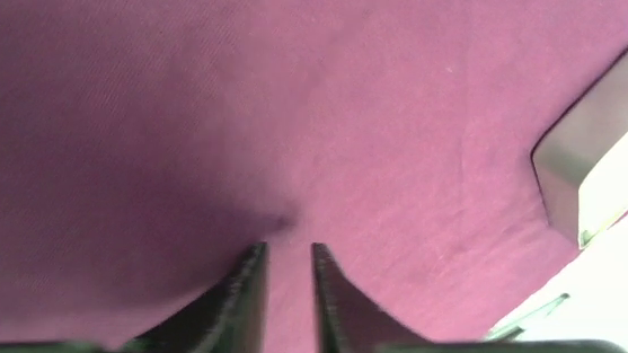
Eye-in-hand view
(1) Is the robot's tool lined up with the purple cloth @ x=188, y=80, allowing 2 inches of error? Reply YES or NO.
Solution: NO
